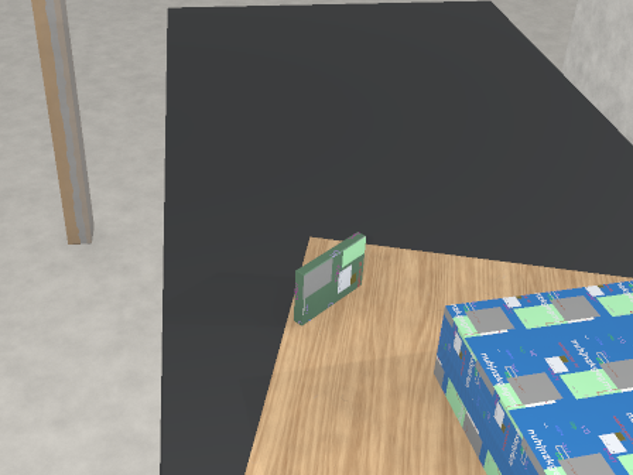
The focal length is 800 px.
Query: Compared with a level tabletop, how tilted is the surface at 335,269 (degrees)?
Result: 90°
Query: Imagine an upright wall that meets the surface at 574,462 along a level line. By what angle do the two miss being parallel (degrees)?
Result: 90°
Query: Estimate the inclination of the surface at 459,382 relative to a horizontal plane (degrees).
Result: 90°
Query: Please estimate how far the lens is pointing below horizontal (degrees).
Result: 36°
